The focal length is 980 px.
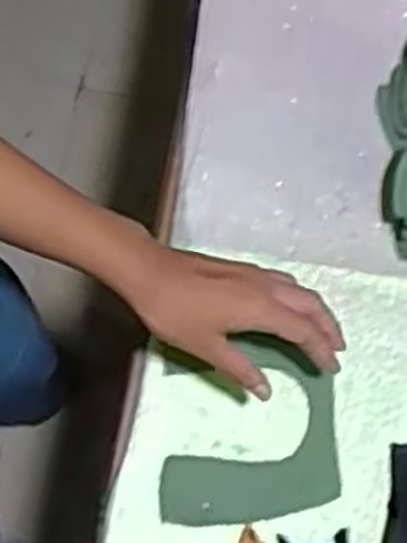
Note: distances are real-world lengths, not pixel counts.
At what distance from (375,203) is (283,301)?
15.5cm

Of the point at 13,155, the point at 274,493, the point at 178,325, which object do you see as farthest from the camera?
the point at 274,493

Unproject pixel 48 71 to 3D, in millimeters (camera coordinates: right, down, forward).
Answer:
(-258, -334, 1629)

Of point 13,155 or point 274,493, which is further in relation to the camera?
point 274,493

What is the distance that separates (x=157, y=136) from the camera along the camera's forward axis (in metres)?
1.54

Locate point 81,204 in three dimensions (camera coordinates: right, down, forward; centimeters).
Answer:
(-6.9, -3.8, 55.3)

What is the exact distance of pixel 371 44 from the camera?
29.98 inches

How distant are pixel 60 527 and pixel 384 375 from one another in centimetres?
80.3

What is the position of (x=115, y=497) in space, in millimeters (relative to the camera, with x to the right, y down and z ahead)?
(-60, 153, 667)

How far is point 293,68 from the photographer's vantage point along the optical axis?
760 millimetres

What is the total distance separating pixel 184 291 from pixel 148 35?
3.509ft

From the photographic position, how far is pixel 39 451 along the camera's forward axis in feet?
4.56

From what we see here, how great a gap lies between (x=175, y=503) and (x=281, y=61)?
0.34m

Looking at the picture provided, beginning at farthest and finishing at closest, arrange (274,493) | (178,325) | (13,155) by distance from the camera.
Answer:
(274,493), (178,325), (13,155)

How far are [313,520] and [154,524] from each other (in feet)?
0.36

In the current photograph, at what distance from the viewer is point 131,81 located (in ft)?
5.17

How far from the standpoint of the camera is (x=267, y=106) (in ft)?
2.46

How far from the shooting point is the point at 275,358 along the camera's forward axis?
0.70 metres

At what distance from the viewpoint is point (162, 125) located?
1522 mm

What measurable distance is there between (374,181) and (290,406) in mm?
181

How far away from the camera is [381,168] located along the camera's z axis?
736 mm

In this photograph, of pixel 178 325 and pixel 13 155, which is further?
pixel 178 325
